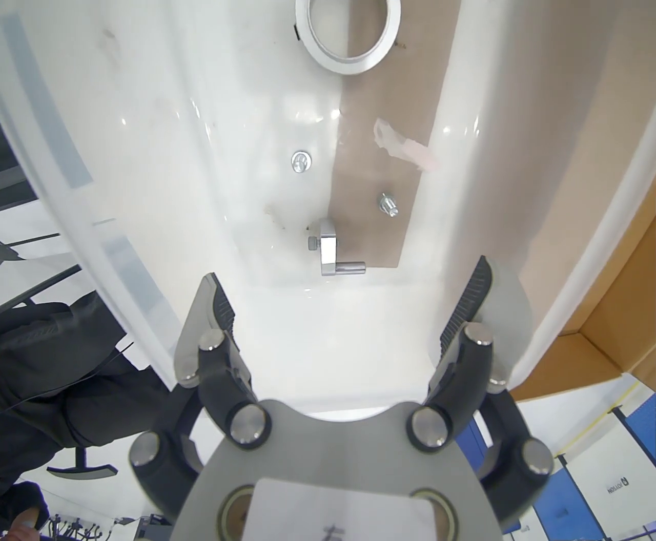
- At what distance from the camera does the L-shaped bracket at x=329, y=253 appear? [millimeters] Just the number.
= 167
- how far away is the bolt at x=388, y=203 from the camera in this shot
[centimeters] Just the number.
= 16.7
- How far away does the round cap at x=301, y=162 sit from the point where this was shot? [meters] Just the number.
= 0.158
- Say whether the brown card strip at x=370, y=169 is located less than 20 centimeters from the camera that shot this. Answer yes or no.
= yes
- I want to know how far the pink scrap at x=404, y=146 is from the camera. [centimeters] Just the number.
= 15.9
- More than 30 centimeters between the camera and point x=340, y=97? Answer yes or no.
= no
